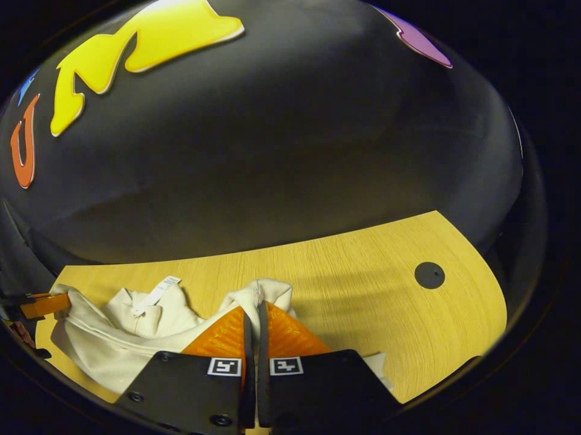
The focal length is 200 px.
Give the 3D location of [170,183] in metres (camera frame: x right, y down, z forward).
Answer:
(-0.164, -0.055, 0.232)

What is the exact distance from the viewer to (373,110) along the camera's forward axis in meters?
0.204

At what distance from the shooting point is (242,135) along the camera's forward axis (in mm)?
209

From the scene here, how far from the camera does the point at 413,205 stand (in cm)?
33.4

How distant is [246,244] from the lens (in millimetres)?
337

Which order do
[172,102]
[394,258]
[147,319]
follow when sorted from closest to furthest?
[172,102], [147,319], [394,258]

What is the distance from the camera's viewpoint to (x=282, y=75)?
16.6cm

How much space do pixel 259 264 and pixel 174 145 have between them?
0.815 ft

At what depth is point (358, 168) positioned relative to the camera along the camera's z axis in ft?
0.861

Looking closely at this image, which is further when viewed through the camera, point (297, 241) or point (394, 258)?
point (297, 241)

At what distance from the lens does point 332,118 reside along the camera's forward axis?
20.9cm

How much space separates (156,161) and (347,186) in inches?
10.73

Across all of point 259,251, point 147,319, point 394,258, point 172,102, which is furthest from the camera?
point 259,251

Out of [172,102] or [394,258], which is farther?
[394,258]

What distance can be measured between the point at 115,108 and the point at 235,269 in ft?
1.162

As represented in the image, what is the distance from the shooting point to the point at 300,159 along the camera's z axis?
0.242m

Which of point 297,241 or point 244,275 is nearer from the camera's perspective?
point 244,275

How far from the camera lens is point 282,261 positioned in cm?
32.0

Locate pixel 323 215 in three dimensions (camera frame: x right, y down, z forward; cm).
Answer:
(5.4, -0.3, 31.3)

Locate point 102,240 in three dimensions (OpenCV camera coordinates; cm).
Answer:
(-39.1, 5.3, 26.6)

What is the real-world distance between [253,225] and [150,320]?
0.246 m

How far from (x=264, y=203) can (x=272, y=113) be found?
5.58 inches

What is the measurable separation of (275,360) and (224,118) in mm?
249
